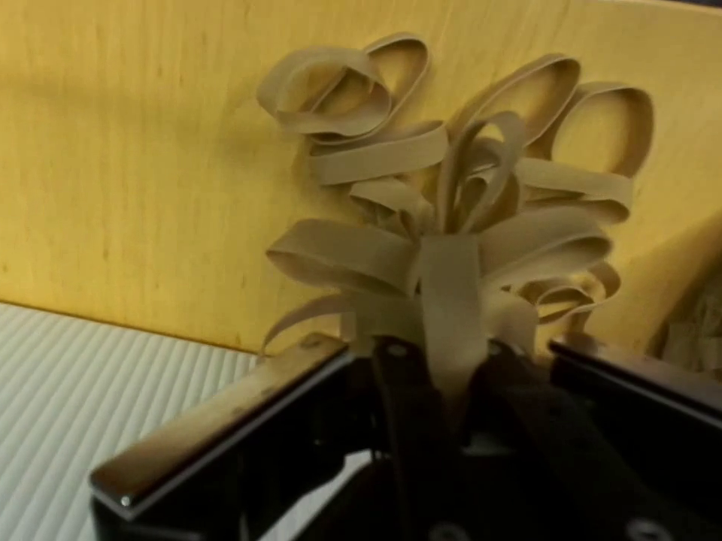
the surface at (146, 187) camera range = 23.7 centimeters
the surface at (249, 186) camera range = 23.8 centimeters
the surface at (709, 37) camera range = 21.5 centimeters
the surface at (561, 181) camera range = 22.1 centimeters
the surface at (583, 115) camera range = 22.7 centimeters
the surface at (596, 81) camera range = 22.2 centimeters
